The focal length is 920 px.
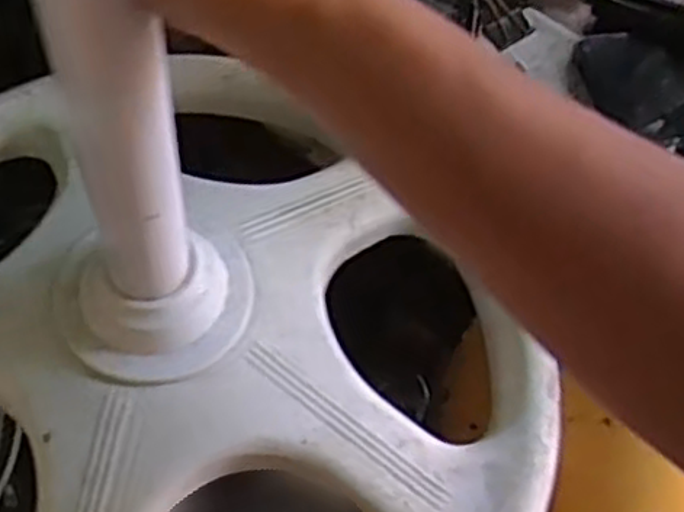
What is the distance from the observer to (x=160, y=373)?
0.422 meters

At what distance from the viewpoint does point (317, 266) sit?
0.481m

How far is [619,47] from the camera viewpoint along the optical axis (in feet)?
2.655

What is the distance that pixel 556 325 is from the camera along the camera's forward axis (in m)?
0.292

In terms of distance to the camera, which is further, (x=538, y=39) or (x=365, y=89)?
(x=538, y=39)

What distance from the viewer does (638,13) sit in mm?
833

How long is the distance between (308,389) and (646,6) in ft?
1.862

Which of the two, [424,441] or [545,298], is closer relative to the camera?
[545,298]

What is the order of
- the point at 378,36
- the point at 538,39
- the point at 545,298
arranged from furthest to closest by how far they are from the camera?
the point at 538,39 → the point at 545,298 → the point at 378,36

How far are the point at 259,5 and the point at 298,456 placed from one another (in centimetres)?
25.3

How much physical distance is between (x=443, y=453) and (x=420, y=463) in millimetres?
16

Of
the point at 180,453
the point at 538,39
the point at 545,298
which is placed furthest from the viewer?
the point at 538,39

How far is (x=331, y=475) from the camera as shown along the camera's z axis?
1.436ft

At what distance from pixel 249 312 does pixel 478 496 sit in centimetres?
14.2

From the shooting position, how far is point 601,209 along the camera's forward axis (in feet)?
0.866

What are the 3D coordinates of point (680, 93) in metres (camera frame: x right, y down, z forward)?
(0.285, -0.138, 0.796)

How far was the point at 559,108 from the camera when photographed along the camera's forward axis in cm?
26.5

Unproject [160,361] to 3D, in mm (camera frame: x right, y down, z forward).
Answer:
(-84, 49, 422)

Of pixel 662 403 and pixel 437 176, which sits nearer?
pixel 437 176

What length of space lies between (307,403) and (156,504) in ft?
0.272

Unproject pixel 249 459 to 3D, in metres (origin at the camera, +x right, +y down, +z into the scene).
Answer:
(-0.044, 0.095, 0.432)

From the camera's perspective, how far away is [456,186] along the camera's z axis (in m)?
0.266

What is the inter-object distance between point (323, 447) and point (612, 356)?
182 mm
